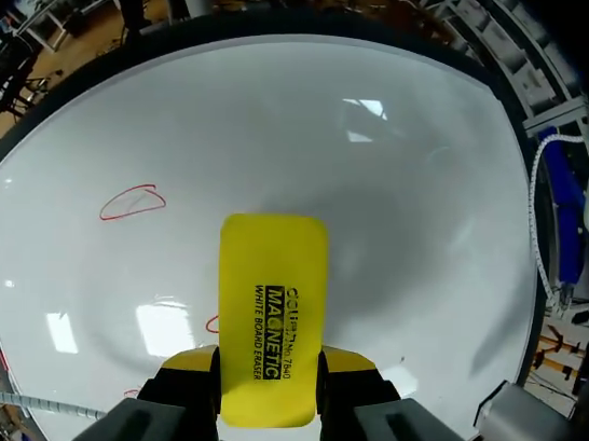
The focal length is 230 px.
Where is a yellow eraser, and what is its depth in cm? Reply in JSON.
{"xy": [274, 256], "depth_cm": 9.3}
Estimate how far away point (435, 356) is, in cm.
15.2
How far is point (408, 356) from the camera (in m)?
0.15
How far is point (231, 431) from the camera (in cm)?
14.9
